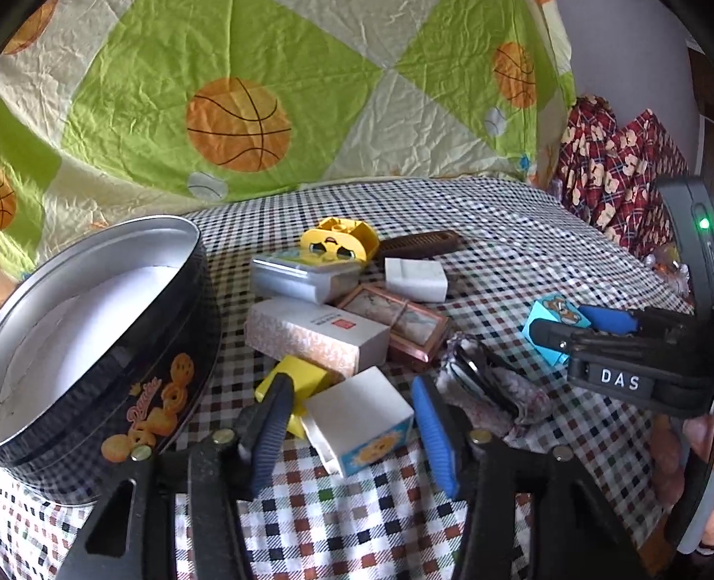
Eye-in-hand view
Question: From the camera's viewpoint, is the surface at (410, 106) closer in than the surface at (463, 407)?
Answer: No.

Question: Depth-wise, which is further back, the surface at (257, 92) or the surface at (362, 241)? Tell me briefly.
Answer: The surface at (257, 92) is further away.

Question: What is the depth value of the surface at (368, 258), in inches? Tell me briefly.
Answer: Maybe 9.5 inches.

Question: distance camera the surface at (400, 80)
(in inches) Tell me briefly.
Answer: Approximately 15.3 inches.

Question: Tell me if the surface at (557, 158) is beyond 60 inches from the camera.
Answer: No.

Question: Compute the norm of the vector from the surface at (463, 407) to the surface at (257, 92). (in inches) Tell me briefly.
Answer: It comes to 17.6 inches.

